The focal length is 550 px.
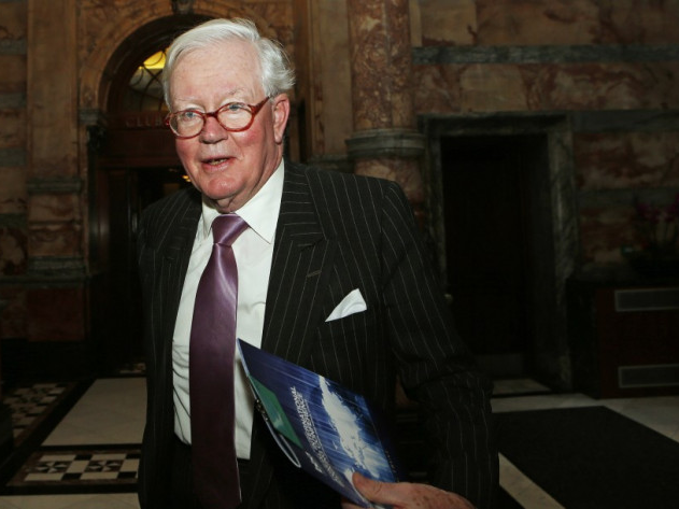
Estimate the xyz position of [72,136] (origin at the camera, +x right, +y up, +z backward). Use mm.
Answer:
(-3079, 1366, -6417)

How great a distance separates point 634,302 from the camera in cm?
498

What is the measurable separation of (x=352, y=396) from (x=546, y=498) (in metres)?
2.92

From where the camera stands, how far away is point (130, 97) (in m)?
7.05

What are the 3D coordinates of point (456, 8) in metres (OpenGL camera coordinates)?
(1.16, 2.44, -5.44)

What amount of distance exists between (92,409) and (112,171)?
3.08 m

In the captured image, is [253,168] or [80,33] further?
[80,33]

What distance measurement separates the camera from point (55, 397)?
5601mm

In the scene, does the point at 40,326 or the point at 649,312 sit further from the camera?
the point at 40,326

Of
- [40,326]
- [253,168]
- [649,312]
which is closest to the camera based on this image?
[253,168]

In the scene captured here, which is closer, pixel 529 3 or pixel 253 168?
pixel 253 168

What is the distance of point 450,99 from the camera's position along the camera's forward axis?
5.36 meters

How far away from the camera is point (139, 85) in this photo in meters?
7.03

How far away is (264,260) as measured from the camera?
1234 mm

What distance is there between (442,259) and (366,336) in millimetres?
4146

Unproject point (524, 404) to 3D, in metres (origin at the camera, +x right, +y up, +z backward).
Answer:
(1.72, -1.39, -5.12)

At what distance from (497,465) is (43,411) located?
5194 mm

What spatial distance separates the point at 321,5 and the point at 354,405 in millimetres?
5327

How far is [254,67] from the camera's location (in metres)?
1.20

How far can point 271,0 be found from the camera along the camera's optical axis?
6.61m

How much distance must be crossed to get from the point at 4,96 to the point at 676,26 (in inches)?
291

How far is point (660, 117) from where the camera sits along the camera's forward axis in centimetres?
549

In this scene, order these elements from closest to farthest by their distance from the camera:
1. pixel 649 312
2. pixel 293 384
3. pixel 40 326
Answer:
pixel 293 384 < pixel 649 312 < pixel 40 326
